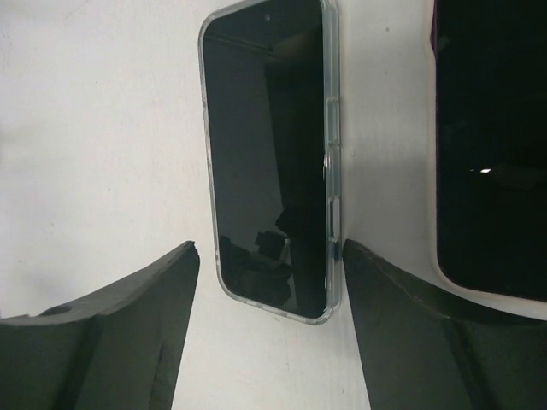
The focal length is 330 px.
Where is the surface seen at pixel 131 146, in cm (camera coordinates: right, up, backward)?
(-10.3, 4.5, -24.0)

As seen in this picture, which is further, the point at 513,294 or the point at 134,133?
the point at 134,133

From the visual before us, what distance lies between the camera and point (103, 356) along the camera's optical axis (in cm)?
6.8

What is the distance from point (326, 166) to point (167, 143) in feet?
0.389

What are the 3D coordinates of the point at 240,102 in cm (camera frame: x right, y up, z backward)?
(-1.7, 5.3, -16.4)

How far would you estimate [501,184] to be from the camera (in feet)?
0.346

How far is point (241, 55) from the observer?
15.8cm

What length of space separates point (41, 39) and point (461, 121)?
1.143 ft

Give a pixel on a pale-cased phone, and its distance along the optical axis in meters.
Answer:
(491, 146), 0.105 meters

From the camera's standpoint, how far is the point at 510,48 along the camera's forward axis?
0.322ft

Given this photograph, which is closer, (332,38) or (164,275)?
(164,275)

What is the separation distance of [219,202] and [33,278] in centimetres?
37.1

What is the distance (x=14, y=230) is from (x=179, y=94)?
377 mm

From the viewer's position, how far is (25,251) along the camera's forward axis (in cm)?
42.0

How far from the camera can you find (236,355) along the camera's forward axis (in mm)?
210

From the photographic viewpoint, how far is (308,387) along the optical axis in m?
0.179

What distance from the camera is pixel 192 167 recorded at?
20.4 centimetres

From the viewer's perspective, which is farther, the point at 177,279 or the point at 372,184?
the point at 372,184
